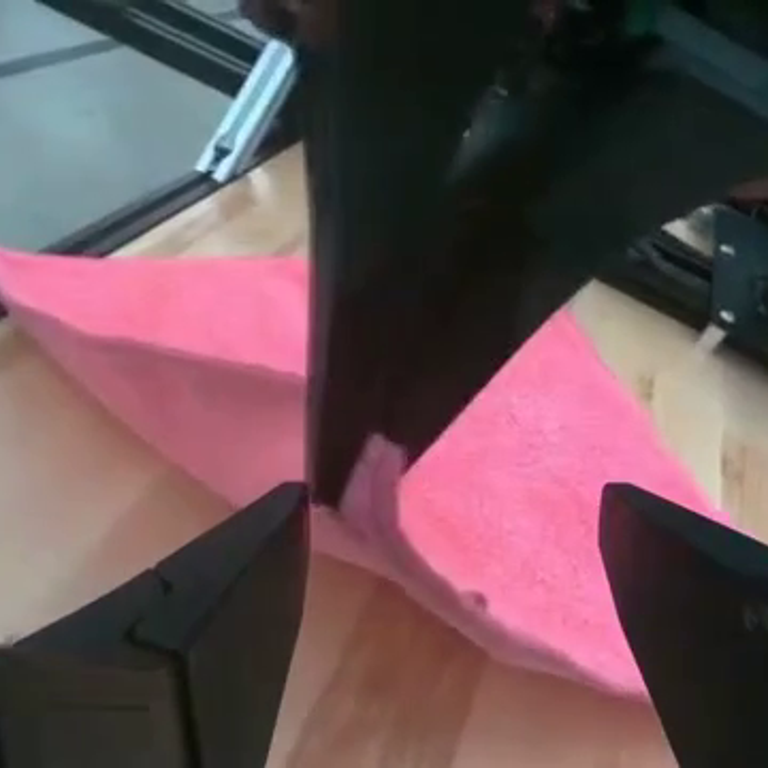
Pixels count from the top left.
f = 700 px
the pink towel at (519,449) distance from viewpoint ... 30 cm.
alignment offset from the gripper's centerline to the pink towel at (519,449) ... 4 cm to the right and 7 cm down.
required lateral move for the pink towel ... Right.
